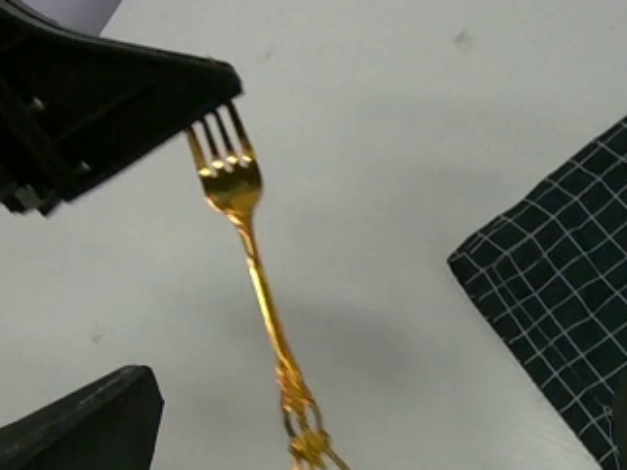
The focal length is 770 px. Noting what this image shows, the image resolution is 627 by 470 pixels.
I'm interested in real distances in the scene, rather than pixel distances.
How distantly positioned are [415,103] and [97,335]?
30.1 cm

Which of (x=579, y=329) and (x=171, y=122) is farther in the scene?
(x=579, y=329)

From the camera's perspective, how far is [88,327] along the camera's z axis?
2.023 ft

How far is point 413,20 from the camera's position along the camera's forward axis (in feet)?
1.900

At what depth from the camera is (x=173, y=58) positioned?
0.323 metres

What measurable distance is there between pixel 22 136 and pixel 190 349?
0.260 meters

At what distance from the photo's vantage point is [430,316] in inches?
17.23

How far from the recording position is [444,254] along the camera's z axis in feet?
1.488

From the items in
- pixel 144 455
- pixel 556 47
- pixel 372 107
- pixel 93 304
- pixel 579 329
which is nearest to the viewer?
pixel 144 455

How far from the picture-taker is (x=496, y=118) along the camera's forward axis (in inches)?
19.03

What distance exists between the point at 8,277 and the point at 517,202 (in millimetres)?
490

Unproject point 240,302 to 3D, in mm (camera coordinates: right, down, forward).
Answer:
(-49, 47, 533)

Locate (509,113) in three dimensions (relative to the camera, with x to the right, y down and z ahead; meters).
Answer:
(0.125, -0.077, 0.480)

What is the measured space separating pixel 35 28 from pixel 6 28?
0.010 metres

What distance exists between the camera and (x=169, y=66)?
0.322m

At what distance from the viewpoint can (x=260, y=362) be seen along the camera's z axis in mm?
494

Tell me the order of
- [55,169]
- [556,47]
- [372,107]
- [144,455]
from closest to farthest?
[144,455], [55,169], [556,47], [372,107]

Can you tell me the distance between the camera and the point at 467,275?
43.2cm

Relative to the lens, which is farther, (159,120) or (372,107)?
(372,107)

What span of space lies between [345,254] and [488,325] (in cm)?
12.1

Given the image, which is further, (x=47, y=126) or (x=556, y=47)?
(x=556, y=47)

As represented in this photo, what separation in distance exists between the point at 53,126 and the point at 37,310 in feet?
1.278

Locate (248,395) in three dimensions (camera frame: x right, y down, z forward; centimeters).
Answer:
(-4.1, 10.3, 48.7)
